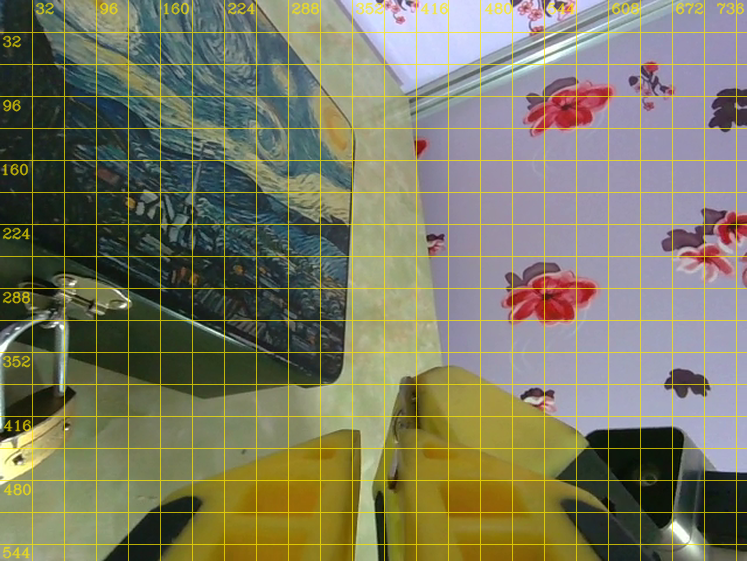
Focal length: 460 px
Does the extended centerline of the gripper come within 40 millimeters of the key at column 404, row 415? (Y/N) Y
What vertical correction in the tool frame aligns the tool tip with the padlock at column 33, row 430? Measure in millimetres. 51 down
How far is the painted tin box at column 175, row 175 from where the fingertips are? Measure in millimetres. 119
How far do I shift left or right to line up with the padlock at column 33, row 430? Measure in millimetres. 121 to the left
